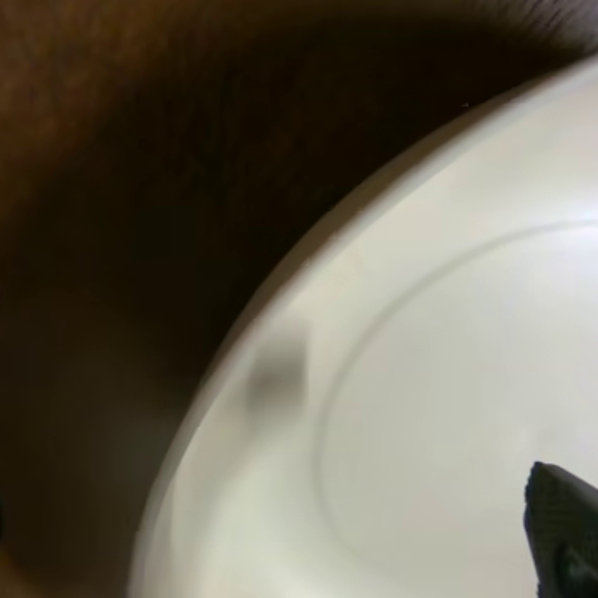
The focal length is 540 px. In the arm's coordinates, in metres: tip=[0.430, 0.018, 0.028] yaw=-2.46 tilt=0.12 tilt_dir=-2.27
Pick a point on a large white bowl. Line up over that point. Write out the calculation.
Large white bowl: pixel (524, 334)
Where the gripper would land: (235, 399)
Error right in the picture ≈ 0.069 m
Error up in the picture ≈ 0.011 m
Picture right, in the arm's axes = (cos(yaw), sin(yaw)) = (cos(-2.46), sin(-2.46)) = (-0.777, -0.630)
Picture up, in the arm's axes = (-sin(yaw), cos(yaw)) = (0.630, -0.777)
Move = error right × picture right + error up × picture up = 0.069 × (-0.777, -0.630) + 0.011 × (0.630, -0.777) = (-0.047, -0.052) m
Target = tip + move = (0.430, 0.018) + (-0.047, -0.052) = (0.383, -0.034) m
Distance to move = √((-0.047)² + (-0.052)²) = 0.070 m
Lined up already (within 0.02 m)? 0.070 ≥ 0.02, so no
